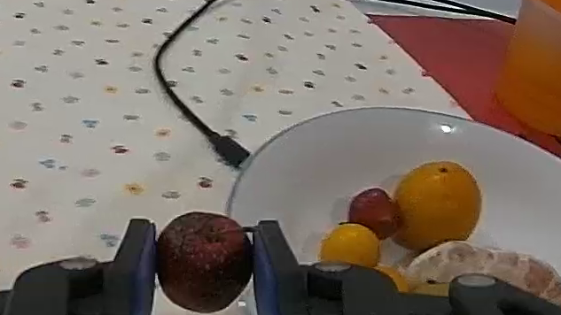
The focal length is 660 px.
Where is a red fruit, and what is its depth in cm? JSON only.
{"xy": [202, 249], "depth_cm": 13.5}
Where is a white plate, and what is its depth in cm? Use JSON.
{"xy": [541, 206], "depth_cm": 30.3}
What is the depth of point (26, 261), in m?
0.26
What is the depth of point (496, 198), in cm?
31.3
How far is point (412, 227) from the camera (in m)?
0.28
